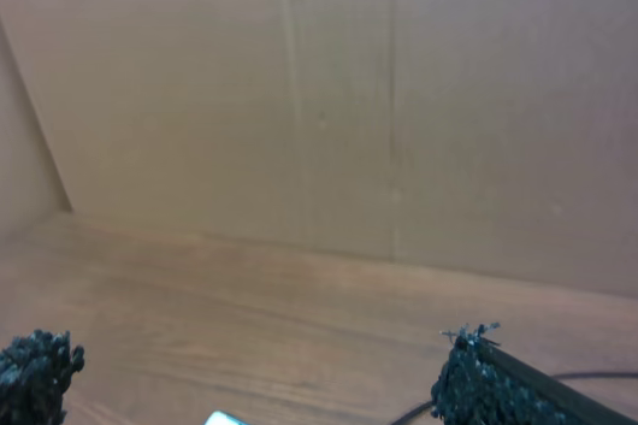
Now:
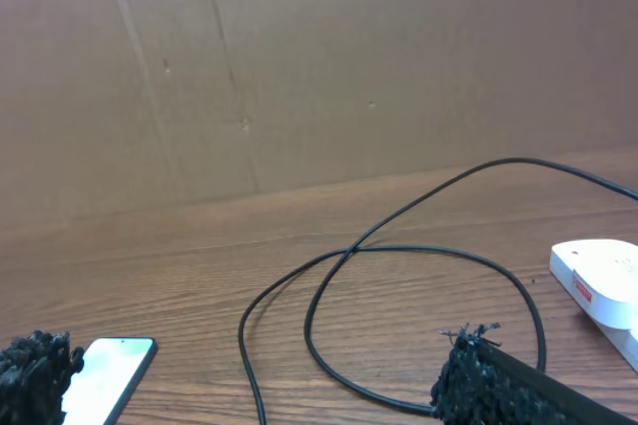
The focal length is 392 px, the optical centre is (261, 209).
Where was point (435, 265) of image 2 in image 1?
out of view
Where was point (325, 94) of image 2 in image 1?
[499, 184]
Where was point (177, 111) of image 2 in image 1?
[324, 164]
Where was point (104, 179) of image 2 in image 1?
[238, 208]
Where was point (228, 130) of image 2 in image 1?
[374, 194]
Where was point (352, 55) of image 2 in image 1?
[547, 150]
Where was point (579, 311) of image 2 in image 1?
out of view
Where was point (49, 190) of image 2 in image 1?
[187, 204]
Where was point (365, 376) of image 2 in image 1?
out of view
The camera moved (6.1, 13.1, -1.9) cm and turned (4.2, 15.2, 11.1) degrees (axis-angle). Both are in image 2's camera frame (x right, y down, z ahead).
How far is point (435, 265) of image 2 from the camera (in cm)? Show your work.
In image 1: out of view, so can't triangulate
Depth ≈ 39.4 cm
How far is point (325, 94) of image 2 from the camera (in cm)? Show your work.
In image 1: (499, 184)
Lens distortion: small
Corrected for the turn = (499, 184) rotated by (-4.2, -15.2, -11.1) degrees = (368, 183)
Shift in y = 183 - 94 = 89 px
Pixels from centre = 183 - 209 = -26 px
Depth = (focal length * move down - pixels from centre * move ahead) / shift = (392 * 13.1 - (-26) * (-1.9)) / 89 = (5135.2 - 49.4) / 89 = 5085.8 / 89 = 57.1 cm
